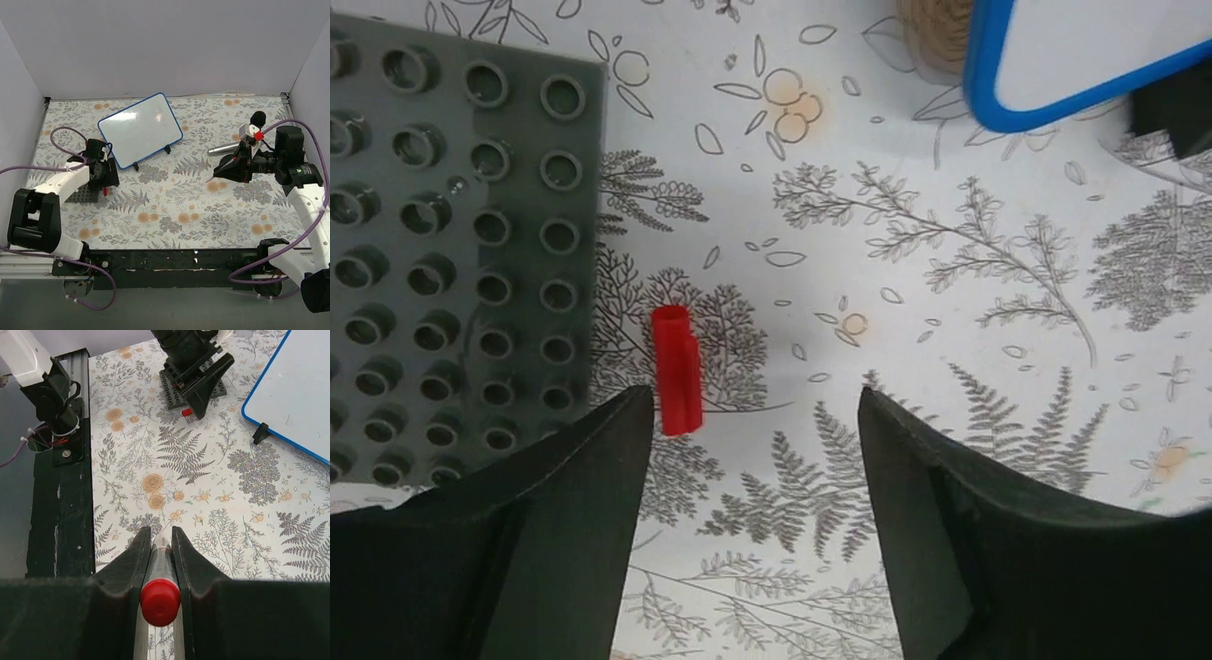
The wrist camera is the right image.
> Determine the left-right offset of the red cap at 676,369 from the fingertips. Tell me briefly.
I'd say 0.9in left.
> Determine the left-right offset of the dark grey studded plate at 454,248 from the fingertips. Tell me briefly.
I'd say 3.0in left.
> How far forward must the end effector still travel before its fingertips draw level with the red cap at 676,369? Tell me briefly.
Roughly 0.5in.
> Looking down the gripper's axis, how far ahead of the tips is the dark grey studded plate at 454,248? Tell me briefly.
Around 0.9in to go.
